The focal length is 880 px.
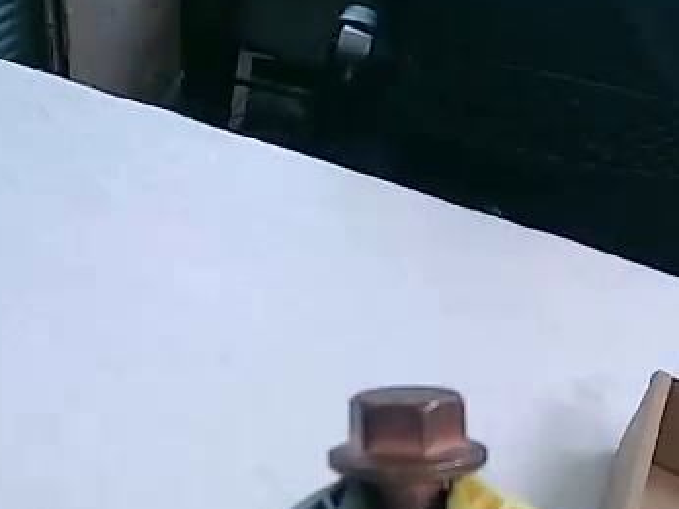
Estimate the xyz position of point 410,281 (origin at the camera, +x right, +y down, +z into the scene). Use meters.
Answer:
(0.036, 0.014, 0.448)

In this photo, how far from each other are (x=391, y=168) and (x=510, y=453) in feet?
1.730

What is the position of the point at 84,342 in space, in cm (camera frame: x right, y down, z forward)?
(-10.4, 3.7, 37.6)

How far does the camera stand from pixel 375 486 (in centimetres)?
11.5

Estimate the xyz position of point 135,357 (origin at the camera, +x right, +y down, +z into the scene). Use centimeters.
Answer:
(-8.3, 4.3, 37.3)

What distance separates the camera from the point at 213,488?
31.8cm

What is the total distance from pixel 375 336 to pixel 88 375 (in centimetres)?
12.3

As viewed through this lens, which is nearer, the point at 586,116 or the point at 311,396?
the point at 311,396

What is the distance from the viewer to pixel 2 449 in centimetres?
31.8

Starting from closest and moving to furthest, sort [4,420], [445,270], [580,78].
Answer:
[4,420]
[445,270]
[580,78]

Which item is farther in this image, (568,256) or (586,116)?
(586,116)

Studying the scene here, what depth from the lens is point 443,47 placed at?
31.21 inches

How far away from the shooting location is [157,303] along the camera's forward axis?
15.80 inches

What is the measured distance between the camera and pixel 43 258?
418 millimetres

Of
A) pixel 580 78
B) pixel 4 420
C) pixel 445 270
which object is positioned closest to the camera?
pixel 4 420

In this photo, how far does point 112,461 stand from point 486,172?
0.583 meters

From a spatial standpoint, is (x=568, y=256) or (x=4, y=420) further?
(x=568, y=256)

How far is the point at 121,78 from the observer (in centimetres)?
119.9

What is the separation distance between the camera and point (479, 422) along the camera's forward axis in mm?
363

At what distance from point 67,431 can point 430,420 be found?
24.8 cm

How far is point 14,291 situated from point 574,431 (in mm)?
248

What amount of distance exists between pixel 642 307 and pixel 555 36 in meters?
0.367

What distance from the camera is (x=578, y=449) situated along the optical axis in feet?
1.188
